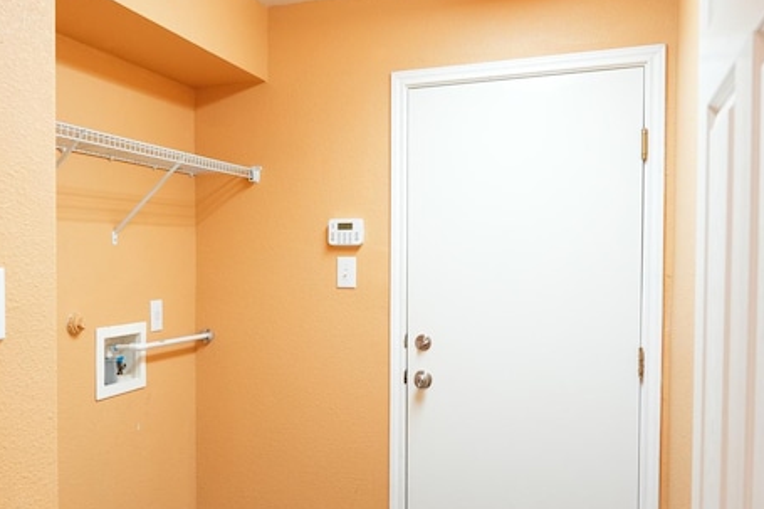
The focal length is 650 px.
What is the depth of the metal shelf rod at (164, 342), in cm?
251.6
